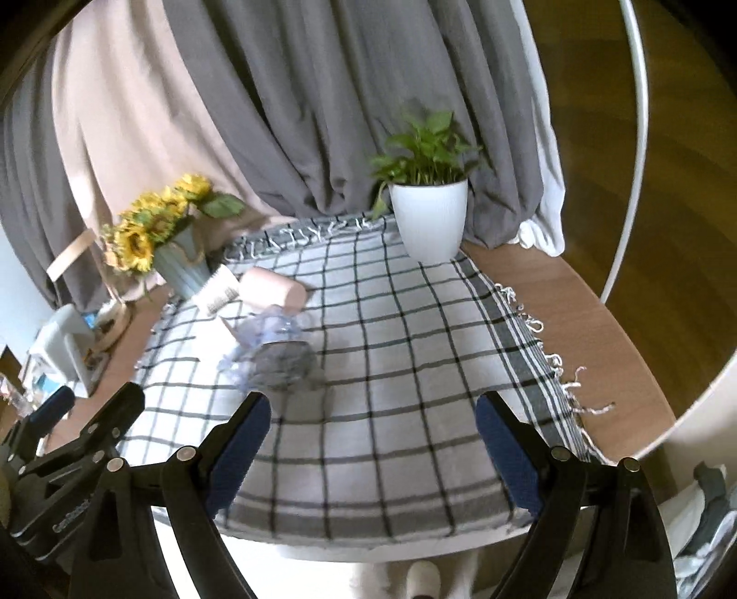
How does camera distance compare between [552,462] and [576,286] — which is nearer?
[552,462]

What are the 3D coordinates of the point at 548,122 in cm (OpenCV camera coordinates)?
(32.7, -35.9, 35.4)

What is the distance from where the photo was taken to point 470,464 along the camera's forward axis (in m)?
0.249

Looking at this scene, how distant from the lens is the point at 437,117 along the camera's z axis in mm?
401

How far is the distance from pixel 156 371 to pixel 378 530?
1.543ft

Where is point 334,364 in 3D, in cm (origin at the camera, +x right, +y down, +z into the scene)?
(-5.1, 6.5, 38.0)

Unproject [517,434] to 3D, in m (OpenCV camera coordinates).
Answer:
(0.046, 0.038, 0.077)

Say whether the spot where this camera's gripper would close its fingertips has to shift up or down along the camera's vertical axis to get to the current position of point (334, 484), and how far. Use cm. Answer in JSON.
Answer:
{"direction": "down", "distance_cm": 13.8}

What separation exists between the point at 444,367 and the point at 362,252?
330 millimetres

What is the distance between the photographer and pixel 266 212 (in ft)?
2.173

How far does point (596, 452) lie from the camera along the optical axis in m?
0.212

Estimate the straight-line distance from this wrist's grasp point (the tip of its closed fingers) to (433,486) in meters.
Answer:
0.182

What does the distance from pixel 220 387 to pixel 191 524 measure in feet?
1.262

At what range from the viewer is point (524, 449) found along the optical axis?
2.74 inches

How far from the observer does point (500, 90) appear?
0.326 m

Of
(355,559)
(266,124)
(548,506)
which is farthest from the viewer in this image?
(266,124)

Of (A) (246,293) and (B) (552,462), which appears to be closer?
(B) (552,462)

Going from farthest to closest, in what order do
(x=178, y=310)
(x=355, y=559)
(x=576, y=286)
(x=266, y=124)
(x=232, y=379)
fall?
(x=178, y=310)
(x=266, y=124)
(x=576, y=286)
(x=232, y=379)
(x=355, y=559)

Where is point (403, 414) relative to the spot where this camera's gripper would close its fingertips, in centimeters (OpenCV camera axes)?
(3.5, 7.4, 17.9)

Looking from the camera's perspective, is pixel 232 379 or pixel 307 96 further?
pixel 307 96

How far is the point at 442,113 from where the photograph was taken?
0.400 meters

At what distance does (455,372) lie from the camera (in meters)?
0.338

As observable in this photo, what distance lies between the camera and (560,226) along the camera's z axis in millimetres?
446

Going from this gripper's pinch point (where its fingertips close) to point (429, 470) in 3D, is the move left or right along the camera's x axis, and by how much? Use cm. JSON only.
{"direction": "right", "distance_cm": 5.8}

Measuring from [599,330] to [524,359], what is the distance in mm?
158

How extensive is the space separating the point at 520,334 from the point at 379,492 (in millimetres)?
274

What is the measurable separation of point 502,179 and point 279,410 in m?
0.518
